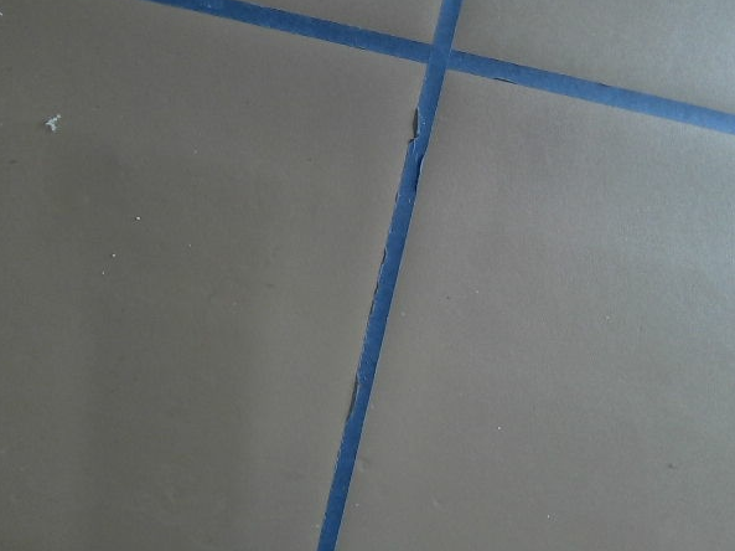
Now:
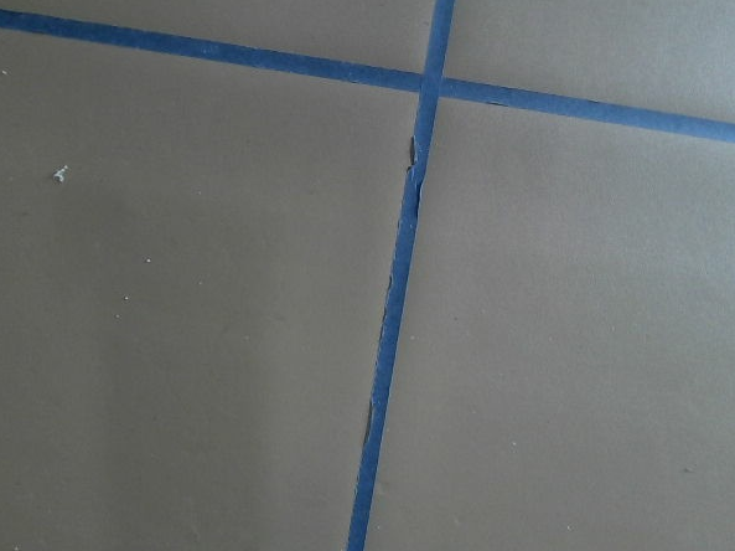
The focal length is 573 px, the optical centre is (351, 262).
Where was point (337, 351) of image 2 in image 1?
[326, 324]
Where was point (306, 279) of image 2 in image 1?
[299, 248]
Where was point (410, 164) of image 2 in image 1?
[413, 137]
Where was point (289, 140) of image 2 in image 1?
[290, 104]
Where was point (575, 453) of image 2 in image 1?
[560, 442]
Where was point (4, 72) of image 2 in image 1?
[0, 14]
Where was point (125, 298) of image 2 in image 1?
[112, 255]
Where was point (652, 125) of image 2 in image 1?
[661, 113]
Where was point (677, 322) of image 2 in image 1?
[672, 315]
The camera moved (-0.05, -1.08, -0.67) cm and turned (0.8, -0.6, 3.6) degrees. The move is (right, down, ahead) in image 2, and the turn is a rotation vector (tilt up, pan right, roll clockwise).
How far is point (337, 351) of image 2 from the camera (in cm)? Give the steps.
Match in image 1: (326, 324)
Lens distortion: small
Corrected for the turn = (326, 324) rotated by (-0.8, 0.6, -3.6) degrees = (336, 333)
Shift in y = 333 - 351 = -18 px
Pixels from centre = 333 - 262 = 71 px
Depth = (focal length * move down - pixels from centre * move ahead) / shift = (573 * (-1.08) - 71 * (-0.67)) / (-18) = (-618.84 - (-47.57)) / (-18) = -571.27 / (-18) = 31.7 cm
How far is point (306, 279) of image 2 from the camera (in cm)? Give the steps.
Match in image 1: (299, 248)
Lens distortion: small
Corrected for the turn = (299, 248) rotated by (-0.8, 0.6, -3.6) degrees = (305, 259)
Shift in y = 259 - 279 = -20 px
Pixels from centre = 259 - 262 = -3 px
Depth = (focal length * move down - pixels from centre * move ahead) / shift = (573 * (-1.08) - (-3) * (-0.67)) / (-20) = (-618.84 - 2.01) / (-20) = -620.85 / (-20) = 31.0 cm
